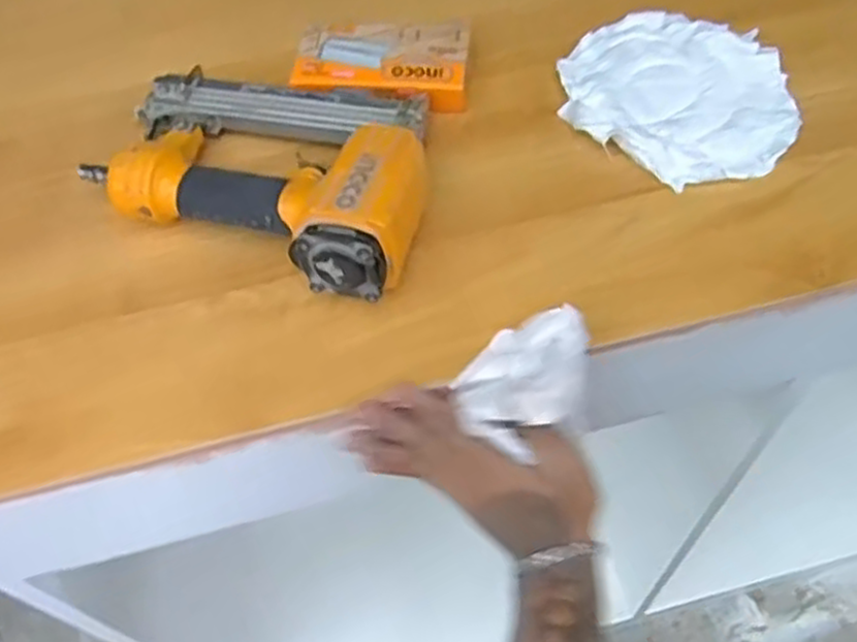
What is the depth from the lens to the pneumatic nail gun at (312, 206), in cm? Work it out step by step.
Edges: (76, 169), (423, 213)
Real size across the line of sight ≈ 22.8 cm
Size in pixels = √((423 - 76)² + (213 - 169)²) = 350 px
Focal length ≈ 790 px
Distance = focal length × real size / size in pixels = 790 × 22.8 / 350 = 51.5 cm
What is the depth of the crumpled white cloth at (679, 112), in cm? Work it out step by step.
Edges: (557, 113), (800, 113)
Real size across the line of sight ≈ 17.5 cm
Size in pixels = 800 - 557 = 243 px
Distance = focal length × real size / size in pixels = 790 × 17.5 / 243 = 56.9 cm
